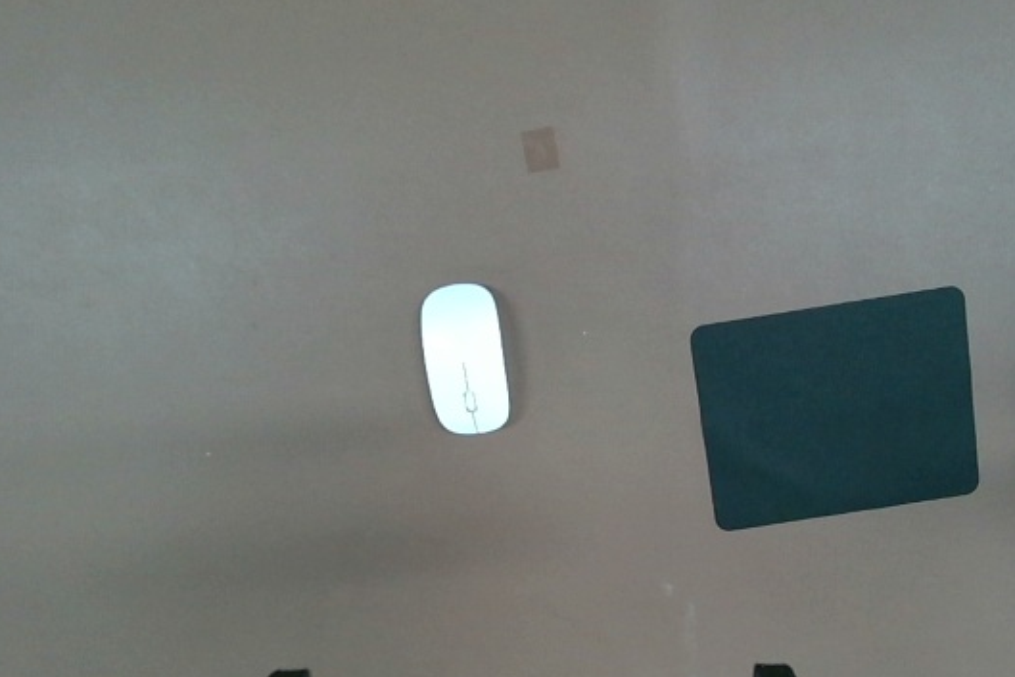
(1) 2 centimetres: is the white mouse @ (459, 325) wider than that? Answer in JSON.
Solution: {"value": true}
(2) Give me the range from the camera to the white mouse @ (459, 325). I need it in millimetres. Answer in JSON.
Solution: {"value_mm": 558}
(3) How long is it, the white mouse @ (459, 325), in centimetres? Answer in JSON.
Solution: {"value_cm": 11.5}
